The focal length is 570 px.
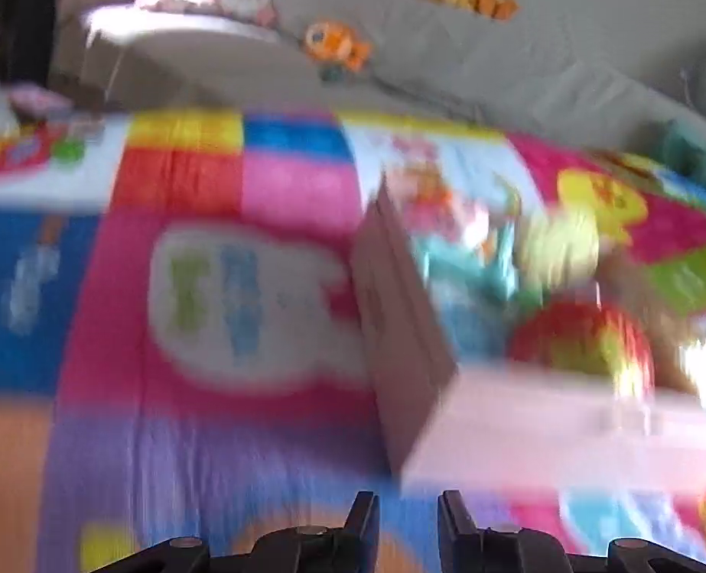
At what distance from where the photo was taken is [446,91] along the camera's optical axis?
137.6 centimetres

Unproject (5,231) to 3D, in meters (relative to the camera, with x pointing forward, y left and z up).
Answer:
(0.299, 0.209, 0.039)

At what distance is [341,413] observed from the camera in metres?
0.26

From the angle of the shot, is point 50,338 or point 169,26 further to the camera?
point 169,26

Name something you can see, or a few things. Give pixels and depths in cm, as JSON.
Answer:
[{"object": "colourful play mat", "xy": [174, 320], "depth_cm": 28.1}, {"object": "pink box", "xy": [557, 441], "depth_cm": 22.3}, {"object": "red-and-gold ball", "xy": [578, 338], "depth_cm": 23.4}]

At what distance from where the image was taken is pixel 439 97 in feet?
4.57

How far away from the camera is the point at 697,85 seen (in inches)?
41.21

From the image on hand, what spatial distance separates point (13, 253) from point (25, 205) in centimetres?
5.9

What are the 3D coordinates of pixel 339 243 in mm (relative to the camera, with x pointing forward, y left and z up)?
(400, 9, 30)

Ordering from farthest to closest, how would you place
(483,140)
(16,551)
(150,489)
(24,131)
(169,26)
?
1. (169,26)
2. (483,140)
3. (24,131)
4. (150,489)
5. (16,551)

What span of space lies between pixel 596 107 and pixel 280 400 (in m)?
1.12

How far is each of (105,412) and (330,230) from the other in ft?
0.76

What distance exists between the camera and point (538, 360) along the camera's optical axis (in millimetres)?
238

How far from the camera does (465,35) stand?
52.96 inches

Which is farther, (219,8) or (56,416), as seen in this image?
(219,8)

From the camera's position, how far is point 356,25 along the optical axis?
1570 millimetres

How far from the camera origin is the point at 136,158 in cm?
41.1

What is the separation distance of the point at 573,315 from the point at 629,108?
1.04m
